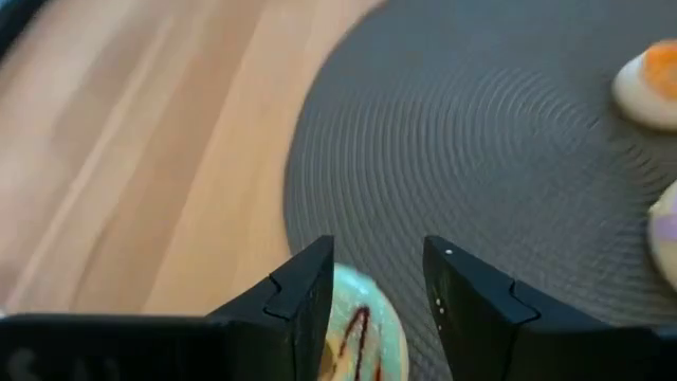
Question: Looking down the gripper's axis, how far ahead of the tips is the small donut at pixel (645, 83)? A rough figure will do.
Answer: about 4 inches

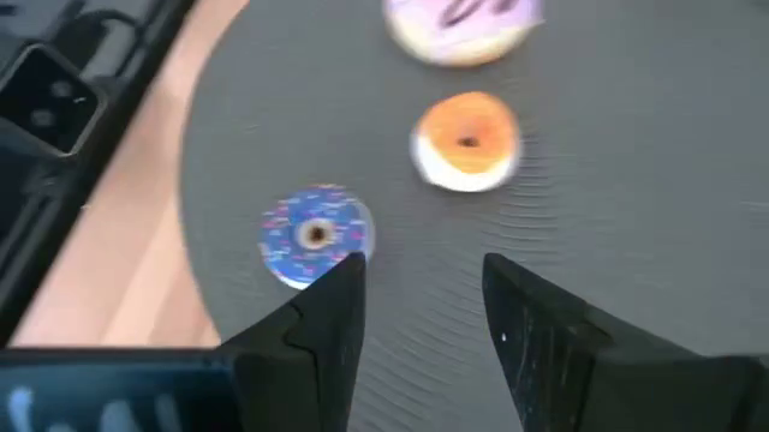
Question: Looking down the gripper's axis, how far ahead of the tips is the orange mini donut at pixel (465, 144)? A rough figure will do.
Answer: about 3 inches

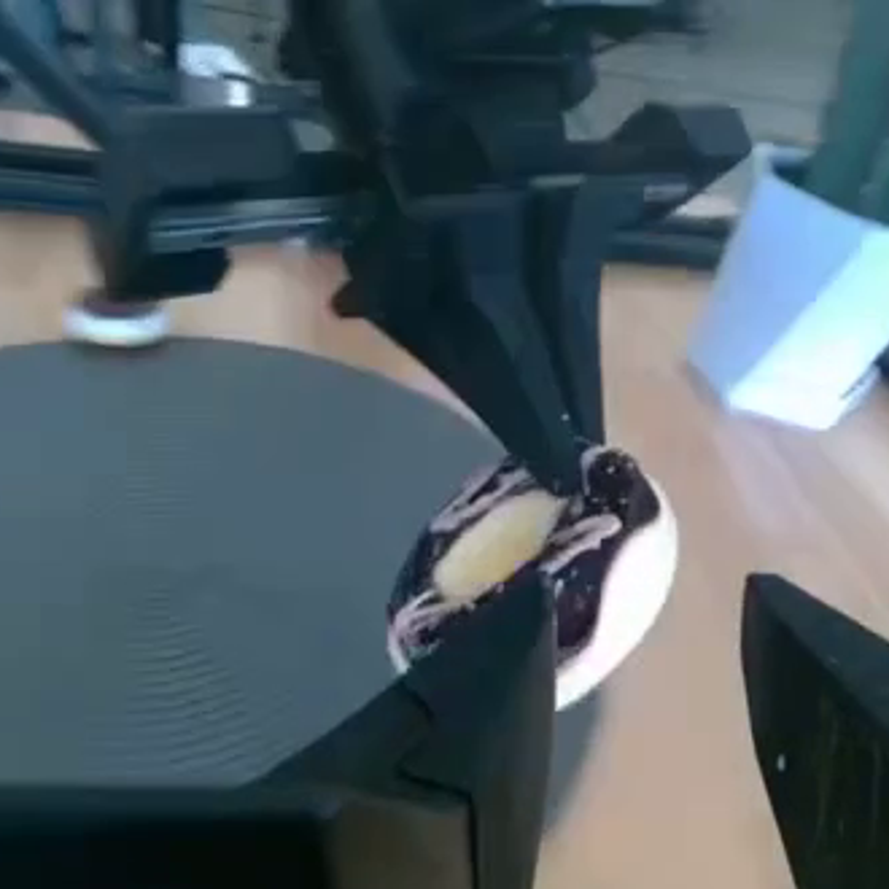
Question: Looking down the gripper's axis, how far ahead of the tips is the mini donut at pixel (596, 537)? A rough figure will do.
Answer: about 4 inches

